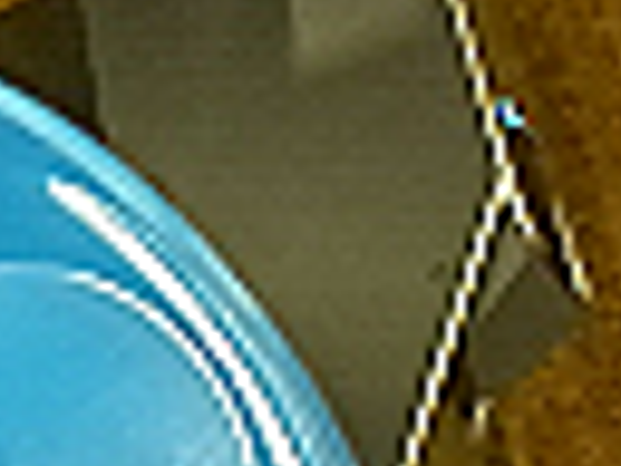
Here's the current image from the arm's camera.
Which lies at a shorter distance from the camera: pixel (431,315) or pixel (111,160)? Pixel (111,160).
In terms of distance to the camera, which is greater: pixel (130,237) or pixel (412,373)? Pixel (412,373).
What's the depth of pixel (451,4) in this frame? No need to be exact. About 20 inches.
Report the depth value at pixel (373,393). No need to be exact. About 19 inches.
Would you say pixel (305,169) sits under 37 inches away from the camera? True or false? True.
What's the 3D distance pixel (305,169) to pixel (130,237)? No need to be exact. About 15 inches.
